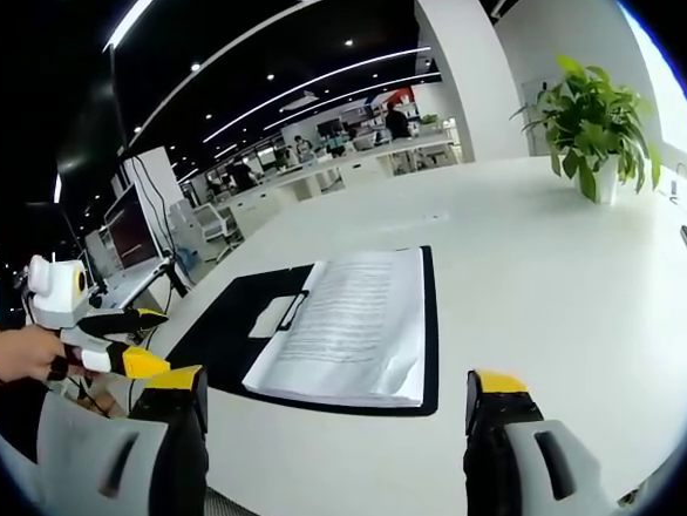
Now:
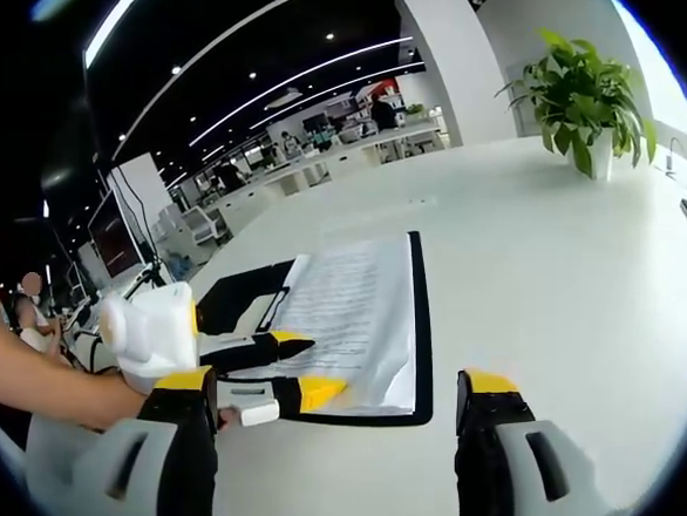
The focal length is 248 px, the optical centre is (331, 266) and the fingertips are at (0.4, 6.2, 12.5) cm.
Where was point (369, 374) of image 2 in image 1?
[380, 369]
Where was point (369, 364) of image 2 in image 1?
[381, 360]
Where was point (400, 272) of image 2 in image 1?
[412, 281]
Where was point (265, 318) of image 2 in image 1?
[285, 318]
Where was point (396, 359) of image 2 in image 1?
[406, 357]
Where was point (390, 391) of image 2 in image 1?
[400, 384]
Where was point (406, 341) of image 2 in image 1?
[416, 341]
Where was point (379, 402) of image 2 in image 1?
[389, 394]
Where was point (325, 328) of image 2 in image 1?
[340, 328]
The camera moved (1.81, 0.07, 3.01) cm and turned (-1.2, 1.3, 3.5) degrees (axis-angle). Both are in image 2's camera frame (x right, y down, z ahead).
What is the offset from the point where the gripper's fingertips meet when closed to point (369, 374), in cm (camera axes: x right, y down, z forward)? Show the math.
Match in image 1: (380, 369)
Lens distortion: small
Without the rotation = (380, 369) rotated by (1.2, -1.3, -3.5) degrees = (380, 360)
Disparity in y = 360 − 374 = -14 px
Pixels from centre = 360 − 266 = 94 px
Depth = (focal length × move down − pixels from centre × move ahead) / disparity = (248 × 0.07 − 94 × 3.01) / (-14) = (17.36 − 282.94) / (-14) = -265.58 / (-14) = 19.0 cm
Right of the camera ≈ 3.2 cm
Down from the camera ≈ 8.9 cm
From the fingertips = (right, down, depth) − fingertips = (3.2, 8.9, 19.0) − (0.4, 6.2, 12.5) = (2.8, 2.7, 6.5) cm
If I closed now, would that point be between the fingertips? no
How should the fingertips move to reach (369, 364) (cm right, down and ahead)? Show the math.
Match in image 1: (381, 360)
Lens distortion: too large to triangulate
Depth by eye ≈ 20.8 cm
Right of the camera ≈ 3.4 cm
Down from the camera ≈ 8.7 cm
From the fingertips = (right, down, depth) − fingertips = (3.4, 8.7, 20.8) − (0.4, 6.2, 12.5) = (3.0, 2.5, 8.3) cm
If I closed now, would that point be between the fingertips? no
